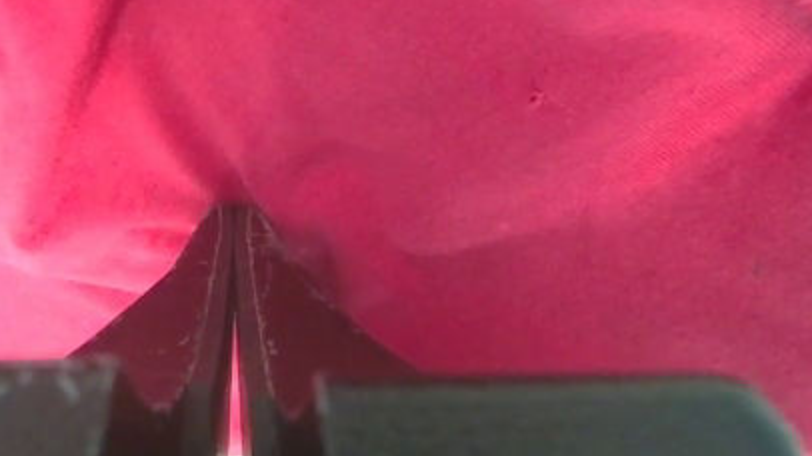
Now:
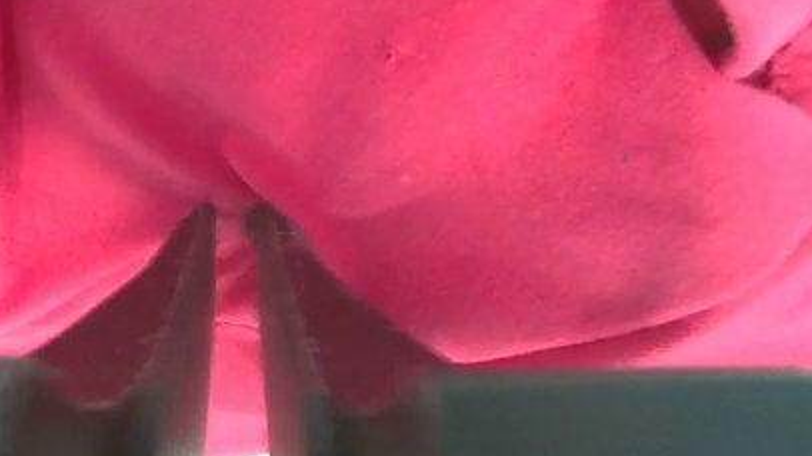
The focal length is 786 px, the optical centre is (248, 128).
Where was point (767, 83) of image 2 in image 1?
out of view
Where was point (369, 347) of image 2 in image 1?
on the gripper
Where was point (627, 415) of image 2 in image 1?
on the gripper
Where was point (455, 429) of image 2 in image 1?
on the gripper
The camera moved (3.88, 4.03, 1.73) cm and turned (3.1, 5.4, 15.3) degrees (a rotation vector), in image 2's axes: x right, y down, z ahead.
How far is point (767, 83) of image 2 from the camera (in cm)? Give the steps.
In image 1: out of view, so can't triangulate
Depth by eye ≈ 11.0 cm
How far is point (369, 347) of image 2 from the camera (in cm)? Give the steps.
In image 1: it moves with the camera, so can't triangulate
Depth by eye ≈ 8.2 cm
